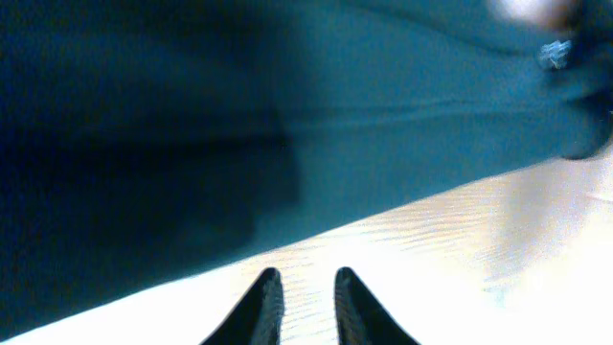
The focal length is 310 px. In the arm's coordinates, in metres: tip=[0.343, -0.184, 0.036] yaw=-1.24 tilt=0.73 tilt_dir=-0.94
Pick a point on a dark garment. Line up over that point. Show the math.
Dark garment: pixel (222, 126)
Where the gripper would land: (233, 231)
Error right in the picture: about 0.000 m
Error up in the picture: about 0.042 m
Picture right, in the arm's axes = (cos(yaw), sin(yaw)) = (cos(-1.24), sin(-1.24)) = (0.325, -0.946)
Picture up, in the arm's axes = (-sin(yaw), cos(yaw)) = (0.946, 0.325)
Move = error right * picture right + error up * picture up = 0.000 * (0.325, -0.946) + 0.042 * (0.946, 0.325) = (0.040, 0.014) m
Target = tip + move = (0.343, -0.184) + (0.040, 0.014) = (0.383, -0.170) m
Distance to move = sqrt(0.040^2 + 0.014^2) = 0.042 m
Already lined up (within 0.02 m)? 0.042 >= 0.02, so no
